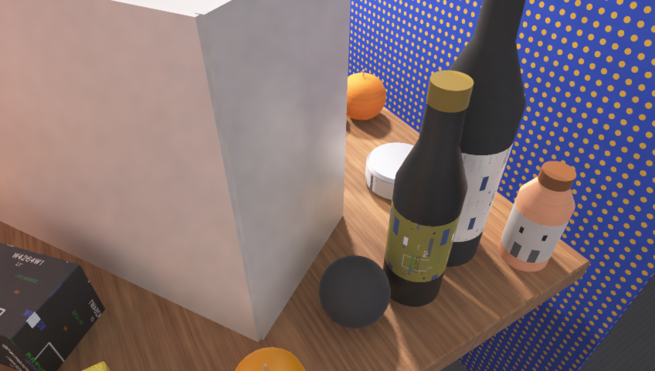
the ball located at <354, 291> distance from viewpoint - 38.0 centimeters
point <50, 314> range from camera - 36.8 centimeters
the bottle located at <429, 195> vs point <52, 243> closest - The bottle located at <429, 195>
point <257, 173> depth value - 30.8 centimeters
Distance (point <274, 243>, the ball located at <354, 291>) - 8.0 centimeters
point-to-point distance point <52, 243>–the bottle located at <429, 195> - 41.6 centimeters
